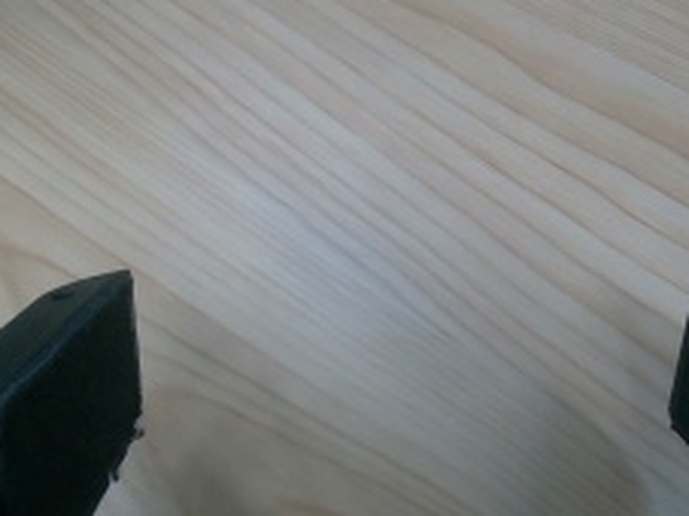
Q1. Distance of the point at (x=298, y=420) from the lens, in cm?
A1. roughly 11.4 cm

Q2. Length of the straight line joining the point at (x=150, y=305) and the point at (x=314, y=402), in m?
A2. roughly 0.038 m

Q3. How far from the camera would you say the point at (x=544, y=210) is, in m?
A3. roughly 0.138 m

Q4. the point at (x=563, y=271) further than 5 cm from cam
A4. yes

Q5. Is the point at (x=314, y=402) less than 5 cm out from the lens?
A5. no

